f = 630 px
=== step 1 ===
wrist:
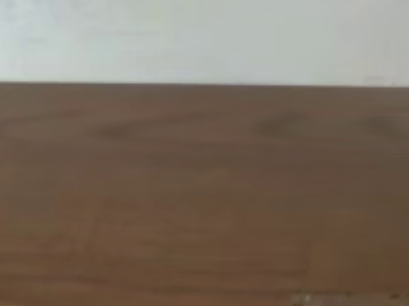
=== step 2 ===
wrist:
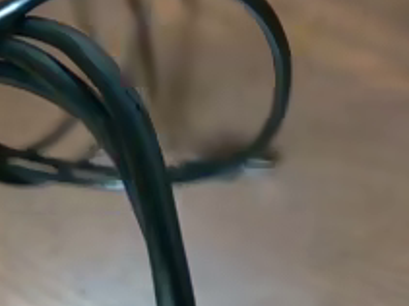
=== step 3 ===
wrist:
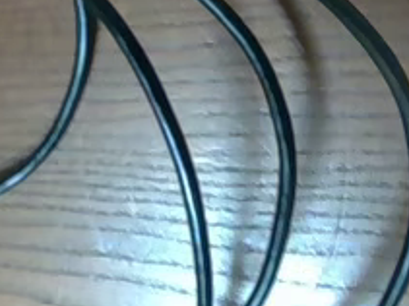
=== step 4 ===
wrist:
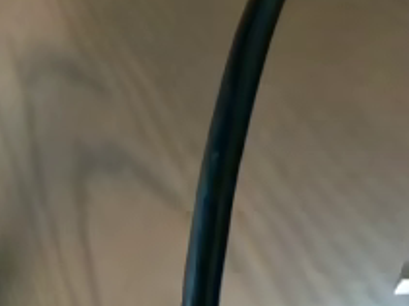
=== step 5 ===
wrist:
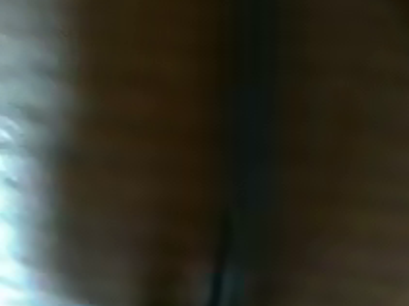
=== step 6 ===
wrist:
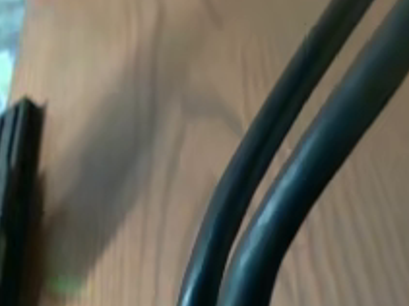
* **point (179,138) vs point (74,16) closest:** point (179,138)
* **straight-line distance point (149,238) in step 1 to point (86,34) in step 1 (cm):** 27.0
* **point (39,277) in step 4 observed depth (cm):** 31.5
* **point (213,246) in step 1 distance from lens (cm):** 39.1
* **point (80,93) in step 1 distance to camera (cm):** 59.9
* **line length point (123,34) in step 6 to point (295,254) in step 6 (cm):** 34.6
